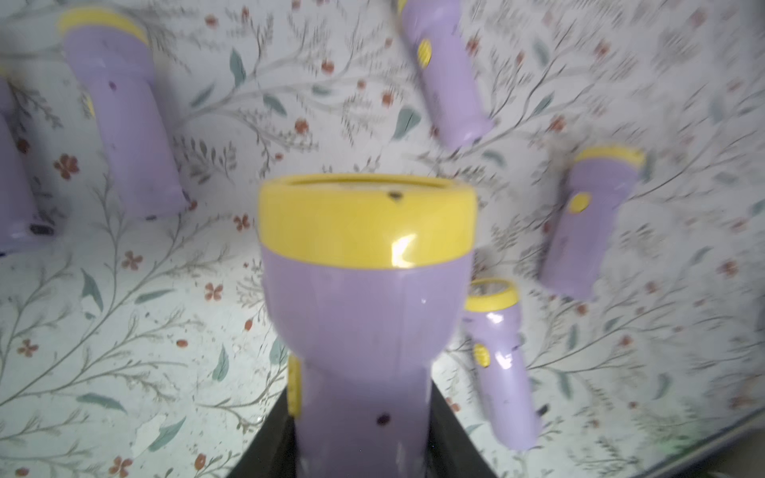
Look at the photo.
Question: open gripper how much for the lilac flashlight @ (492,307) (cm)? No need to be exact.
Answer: 3

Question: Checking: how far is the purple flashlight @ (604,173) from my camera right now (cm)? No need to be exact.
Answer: 22

